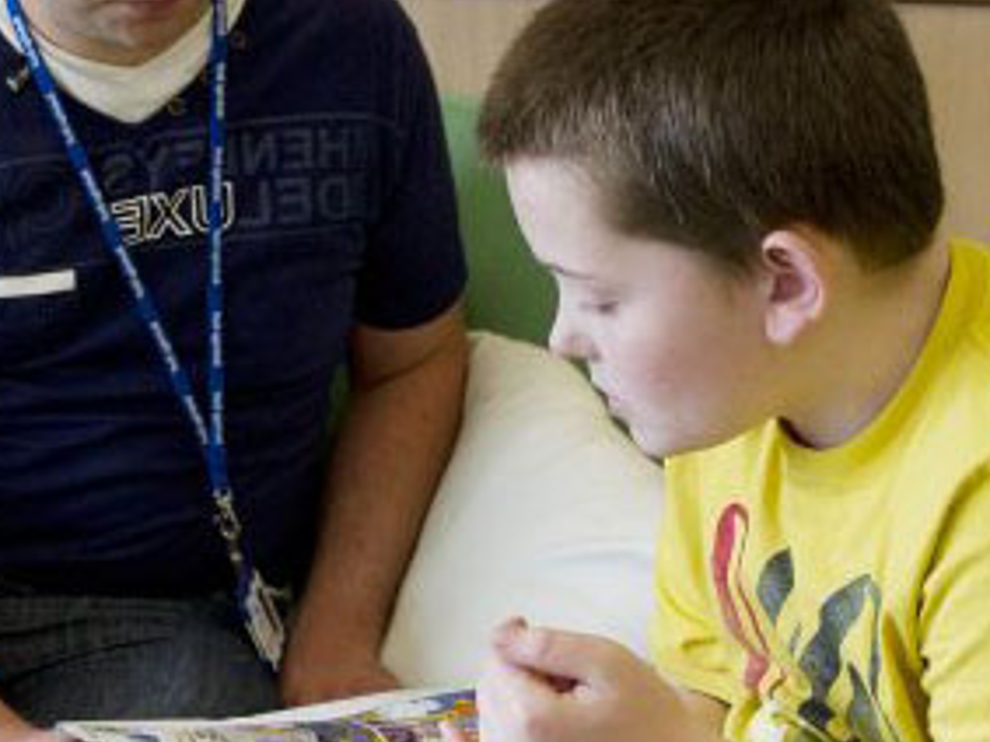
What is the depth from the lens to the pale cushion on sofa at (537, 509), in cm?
142.3
